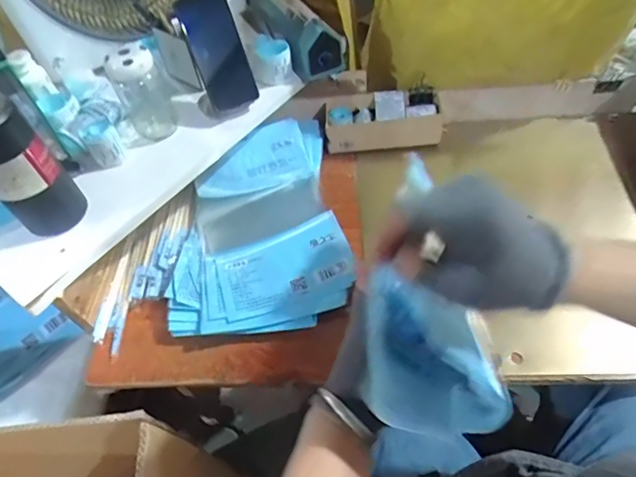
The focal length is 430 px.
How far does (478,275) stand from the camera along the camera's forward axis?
0.822ft

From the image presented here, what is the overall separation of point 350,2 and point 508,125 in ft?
1.816

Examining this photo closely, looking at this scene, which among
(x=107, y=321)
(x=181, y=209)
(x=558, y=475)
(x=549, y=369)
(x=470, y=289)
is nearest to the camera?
(x=470, y=289)

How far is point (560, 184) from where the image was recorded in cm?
81.6

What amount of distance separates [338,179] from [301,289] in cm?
26.1

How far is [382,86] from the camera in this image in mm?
924

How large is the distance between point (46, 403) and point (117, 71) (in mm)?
567

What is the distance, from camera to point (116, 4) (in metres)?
0.715

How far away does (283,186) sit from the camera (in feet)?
2.372

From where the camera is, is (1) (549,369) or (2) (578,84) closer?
(1) (549,369)

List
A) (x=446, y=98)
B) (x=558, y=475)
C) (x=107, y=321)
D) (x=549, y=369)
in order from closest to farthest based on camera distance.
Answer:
(x=558, y=475) < (x=549, y=369) < (x=107, y=321) < (x=446, y=98)

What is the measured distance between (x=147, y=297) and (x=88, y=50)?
1.465 feet

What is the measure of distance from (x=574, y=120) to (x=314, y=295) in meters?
0.577

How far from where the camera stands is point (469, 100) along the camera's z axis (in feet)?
2.608

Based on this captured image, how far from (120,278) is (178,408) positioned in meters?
0.432

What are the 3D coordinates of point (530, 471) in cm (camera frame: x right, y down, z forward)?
(23.1, 25.2, 47.1)

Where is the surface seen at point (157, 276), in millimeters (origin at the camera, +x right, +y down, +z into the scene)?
(-243, 57, 655)

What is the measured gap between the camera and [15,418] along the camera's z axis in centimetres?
72.3

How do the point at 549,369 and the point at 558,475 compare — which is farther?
the point at 549,369

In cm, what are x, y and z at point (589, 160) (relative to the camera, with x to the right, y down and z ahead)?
(47.6, -13.6, 76.0)

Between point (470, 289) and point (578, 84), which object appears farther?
point (578, 84)

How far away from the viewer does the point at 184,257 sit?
65.6 centimetres

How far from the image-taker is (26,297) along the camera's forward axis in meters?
0.519
